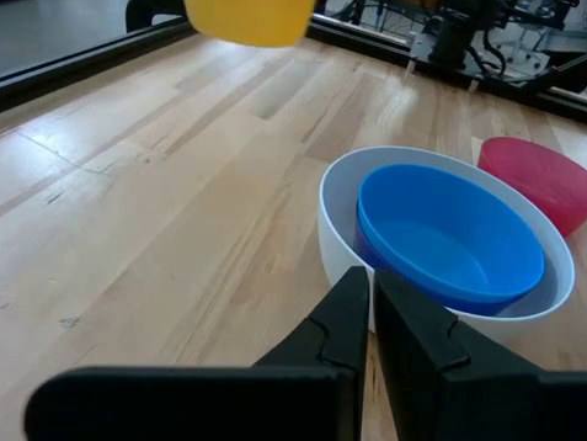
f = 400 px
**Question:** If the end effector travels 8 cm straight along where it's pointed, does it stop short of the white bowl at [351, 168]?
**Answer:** yes

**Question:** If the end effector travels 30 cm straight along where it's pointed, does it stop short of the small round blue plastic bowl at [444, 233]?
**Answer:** no

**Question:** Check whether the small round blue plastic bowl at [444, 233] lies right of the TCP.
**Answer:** yes

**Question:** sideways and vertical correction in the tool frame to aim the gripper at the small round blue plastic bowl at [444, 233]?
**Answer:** 7.2 cm right and 5.6 cm down

